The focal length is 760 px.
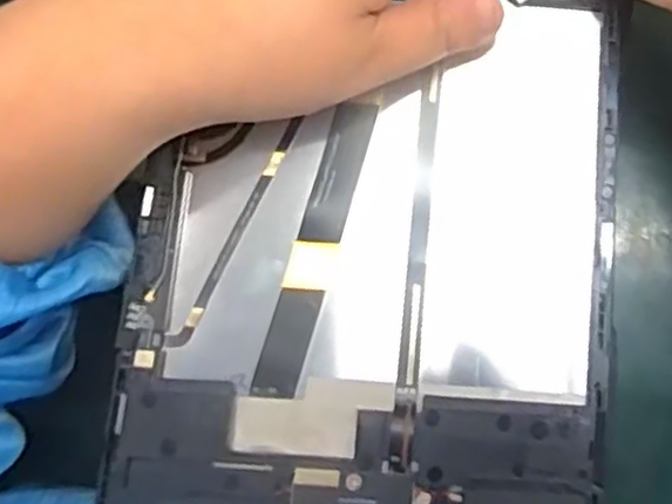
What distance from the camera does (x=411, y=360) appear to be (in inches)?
9.43

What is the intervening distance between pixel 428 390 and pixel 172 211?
0.317ft

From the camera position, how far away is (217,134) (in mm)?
252

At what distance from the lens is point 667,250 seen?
304mm

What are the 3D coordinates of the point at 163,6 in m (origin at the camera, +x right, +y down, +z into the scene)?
(-0.044, -0.064, 0.201)

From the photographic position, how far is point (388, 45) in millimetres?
214

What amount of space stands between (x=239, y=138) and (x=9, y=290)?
76 millimetres

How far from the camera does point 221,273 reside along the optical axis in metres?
0.249

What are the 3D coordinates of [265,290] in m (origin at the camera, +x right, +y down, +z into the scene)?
(-0.020, 0.011, 0.248)

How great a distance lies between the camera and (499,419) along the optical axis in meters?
0.231

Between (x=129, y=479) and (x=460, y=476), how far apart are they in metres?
0.096

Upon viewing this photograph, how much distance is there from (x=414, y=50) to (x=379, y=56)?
12mm

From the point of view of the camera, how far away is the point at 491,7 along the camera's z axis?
22.1 cm

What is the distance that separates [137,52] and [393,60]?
0.224 feet

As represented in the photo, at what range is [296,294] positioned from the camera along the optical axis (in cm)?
24.7

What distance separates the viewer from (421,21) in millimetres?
218

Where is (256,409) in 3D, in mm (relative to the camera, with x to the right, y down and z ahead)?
(-22, 46, 245)
